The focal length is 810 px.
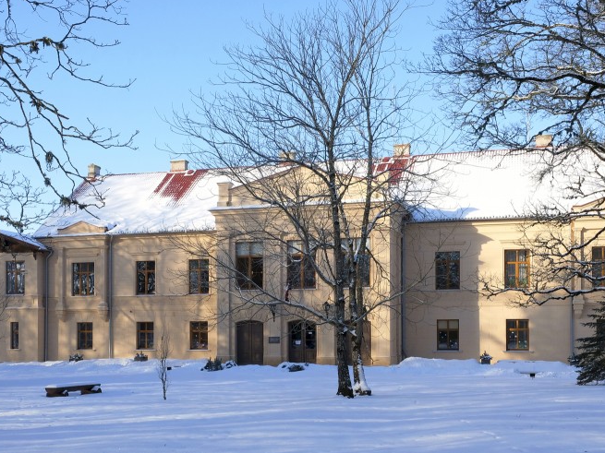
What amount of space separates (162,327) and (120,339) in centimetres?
235

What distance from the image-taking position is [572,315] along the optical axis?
117 feet

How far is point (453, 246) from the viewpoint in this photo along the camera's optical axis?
37.6 m

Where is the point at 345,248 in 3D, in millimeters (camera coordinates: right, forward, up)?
(1214, 22616, -621)

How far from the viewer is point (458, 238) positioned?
37.5 m

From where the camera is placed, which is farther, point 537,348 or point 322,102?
point 537,348

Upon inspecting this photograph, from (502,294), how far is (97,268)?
2028cm

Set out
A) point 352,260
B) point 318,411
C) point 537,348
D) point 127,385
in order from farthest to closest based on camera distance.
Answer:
point 537,348 > point 127,385 > point 352,260 > point 318,411

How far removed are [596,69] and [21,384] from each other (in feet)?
78.6

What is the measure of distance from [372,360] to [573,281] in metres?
9.25

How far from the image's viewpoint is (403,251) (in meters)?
38.2

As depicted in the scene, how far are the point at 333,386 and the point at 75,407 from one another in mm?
8861

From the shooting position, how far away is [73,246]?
41650 mm

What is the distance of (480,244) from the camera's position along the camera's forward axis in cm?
3711

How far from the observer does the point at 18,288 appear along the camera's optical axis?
138ft

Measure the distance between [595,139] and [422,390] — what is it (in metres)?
11.3

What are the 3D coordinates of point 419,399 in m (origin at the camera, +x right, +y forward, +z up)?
(2.91, 19.96, -4.30)

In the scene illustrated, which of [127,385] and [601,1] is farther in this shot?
[127,385]

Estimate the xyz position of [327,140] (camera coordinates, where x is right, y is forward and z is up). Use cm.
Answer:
(61, 1994, 211)

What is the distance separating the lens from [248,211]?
1459 inches

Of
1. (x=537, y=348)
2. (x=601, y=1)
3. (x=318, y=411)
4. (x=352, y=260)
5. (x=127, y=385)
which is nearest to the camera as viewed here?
(x=601, y=1)

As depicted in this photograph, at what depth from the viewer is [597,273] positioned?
2900cm

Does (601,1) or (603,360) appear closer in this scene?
(601,1)
